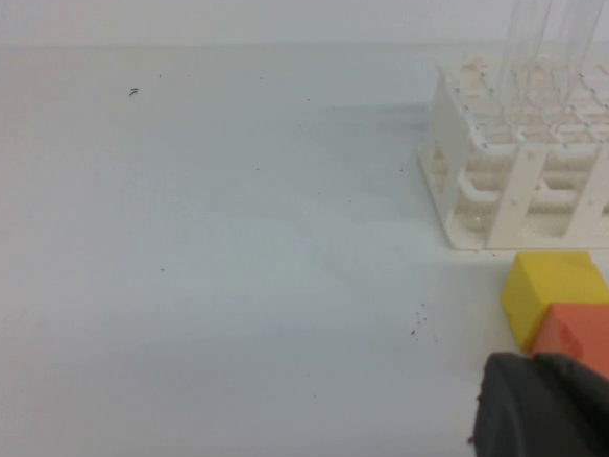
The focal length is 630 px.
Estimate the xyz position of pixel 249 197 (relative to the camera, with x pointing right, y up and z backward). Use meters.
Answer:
(-0.034, 0.019, -0.387)

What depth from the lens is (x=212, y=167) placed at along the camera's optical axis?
16.30 inches

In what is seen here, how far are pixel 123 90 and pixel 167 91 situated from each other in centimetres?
3.6

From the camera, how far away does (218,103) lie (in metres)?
0.488

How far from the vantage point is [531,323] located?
0.282 metres

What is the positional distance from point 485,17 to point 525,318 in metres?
0.379

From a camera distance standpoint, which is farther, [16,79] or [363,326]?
[16,79]

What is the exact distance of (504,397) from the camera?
0.328 ft

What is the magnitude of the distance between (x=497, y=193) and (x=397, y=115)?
15.2 centimetres

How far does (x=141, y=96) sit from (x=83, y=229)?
0.566ft

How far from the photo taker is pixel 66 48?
1.902 ft

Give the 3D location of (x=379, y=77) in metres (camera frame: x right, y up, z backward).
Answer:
(0.061, 0.123, -0.522)

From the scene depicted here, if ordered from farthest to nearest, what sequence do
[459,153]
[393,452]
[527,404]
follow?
[459,153]
[393,452]
[527,404]

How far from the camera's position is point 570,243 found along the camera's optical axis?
35.3 cm

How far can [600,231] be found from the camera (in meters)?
0.353

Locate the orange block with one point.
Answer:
[590, 336]

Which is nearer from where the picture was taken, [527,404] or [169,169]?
[527,404]

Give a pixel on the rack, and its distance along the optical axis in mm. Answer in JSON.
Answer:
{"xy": [528, 186], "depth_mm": 329}

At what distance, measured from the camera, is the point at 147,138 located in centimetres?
44.4
